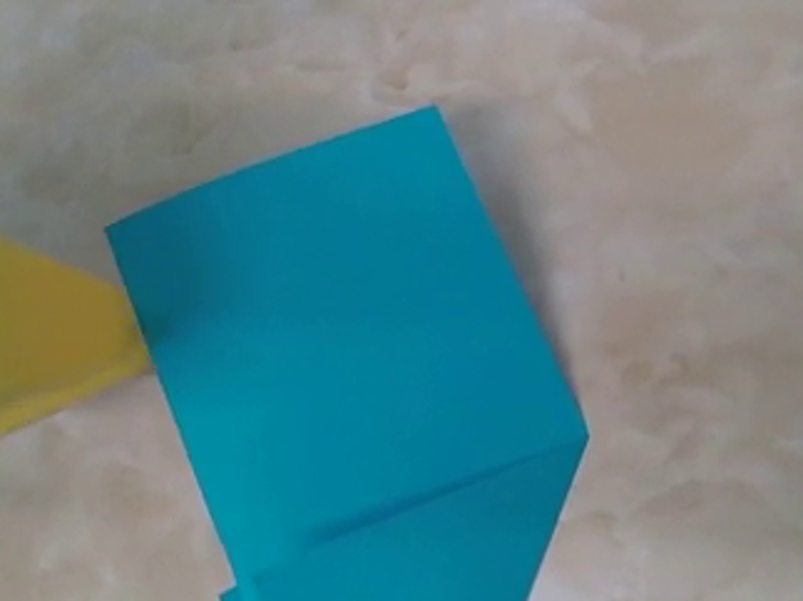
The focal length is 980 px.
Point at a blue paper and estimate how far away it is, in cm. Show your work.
Location: (379, 418)
Opposite edges: (234, 567), (585, 442)
Span in the image = √((585 - 234)² + (567 - 442)²) = 373 px
Real span ≈ 9.2 cm
Distance = focal length · real span / span in the image = 980 · 9.2 / 373 = 24.2 cm
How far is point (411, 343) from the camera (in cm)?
24.9
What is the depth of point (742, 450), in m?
0.24
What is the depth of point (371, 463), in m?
0.24
